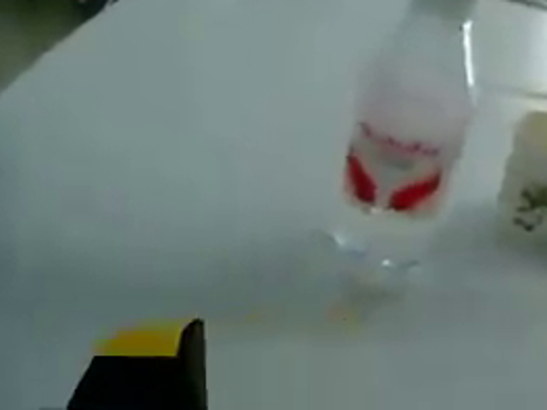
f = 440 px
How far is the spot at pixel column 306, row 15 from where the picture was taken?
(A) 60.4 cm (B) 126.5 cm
A
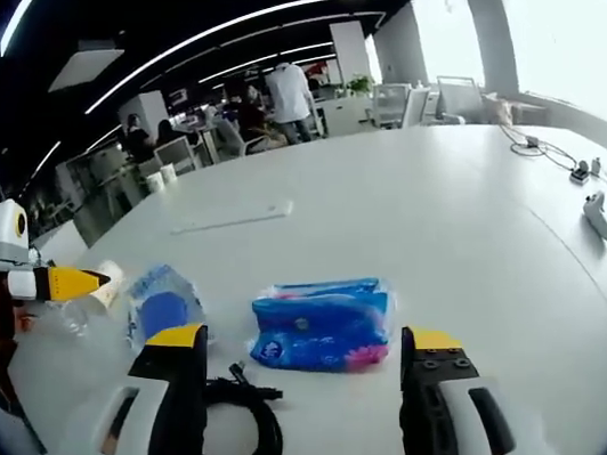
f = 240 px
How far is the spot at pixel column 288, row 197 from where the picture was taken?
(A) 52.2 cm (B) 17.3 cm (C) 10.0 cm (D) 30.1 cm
A
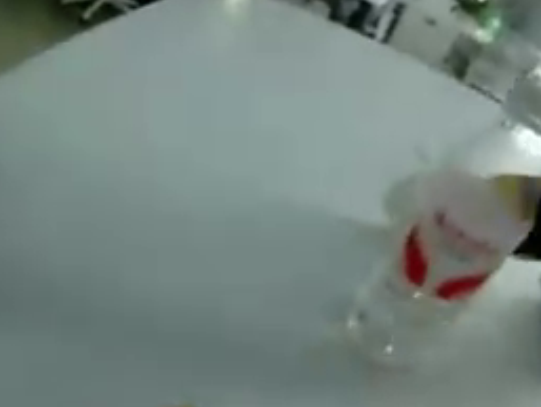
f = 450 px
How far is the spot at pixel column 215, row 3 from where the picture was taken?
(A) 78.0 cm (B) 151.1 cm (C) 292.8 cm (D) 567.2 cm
A
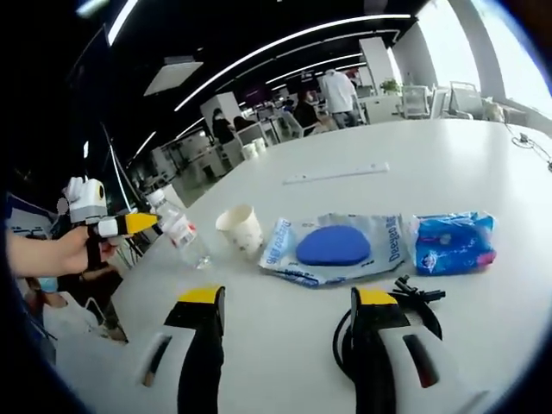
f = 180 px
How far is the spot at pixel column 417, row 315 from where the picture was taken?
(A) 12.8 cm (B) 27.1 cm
A
